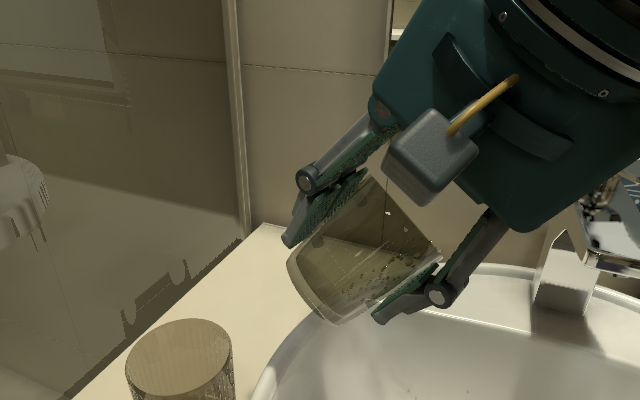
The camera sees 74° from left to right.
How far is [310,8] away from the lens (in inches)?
21.15

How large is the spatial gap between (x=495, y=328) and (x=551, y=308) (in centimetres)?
7.0

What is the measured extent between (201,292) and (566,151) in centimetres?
48.0

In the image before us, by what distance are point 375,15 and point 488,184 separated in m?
0.379

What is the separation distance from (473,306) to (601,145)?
0.998 feet

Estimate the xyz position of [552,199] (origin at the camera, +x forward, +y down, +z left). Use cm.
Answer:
(18.2, 0.0, -10.0)

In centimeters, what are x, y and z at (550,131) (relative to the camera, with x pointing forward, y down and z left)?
(16.4, -2.7, -8.9)

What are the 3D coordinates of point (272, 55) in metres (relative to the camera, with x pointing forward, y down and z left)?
(0.584, -0.199, 0.065)

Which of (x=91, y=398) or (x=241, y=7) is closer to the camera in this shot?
(x=91, y=398)

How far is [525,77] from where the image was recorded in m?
0.169

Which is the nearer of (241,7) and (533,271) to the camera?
(533,271)

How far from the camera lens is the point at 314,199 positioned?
0.961 ft

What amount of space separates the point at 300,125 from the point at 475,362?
1.235 ft

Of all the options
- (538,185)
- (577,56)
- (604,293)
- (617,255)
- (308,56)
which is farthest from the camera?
(308,56)

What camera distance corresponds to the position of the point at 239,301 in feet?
1.766

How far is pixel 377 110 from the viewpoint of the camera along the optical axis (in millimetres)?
225

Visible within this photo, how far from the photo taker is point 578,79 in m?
0.150

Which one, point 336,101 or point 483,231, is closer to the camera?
point 483,231

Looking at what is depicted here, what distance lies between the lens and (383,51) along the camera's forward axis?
20.65 inches

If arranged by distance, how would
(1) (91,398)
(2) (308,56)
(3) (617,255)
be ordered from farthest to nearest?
1. (2) (308,56)
2. (1) (91,398)
3. (3) (617,255)

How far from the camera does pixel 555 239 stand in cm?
38.9

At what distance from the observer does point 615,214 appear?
1.065 ft

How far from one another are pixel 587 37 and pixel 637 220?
0.238m
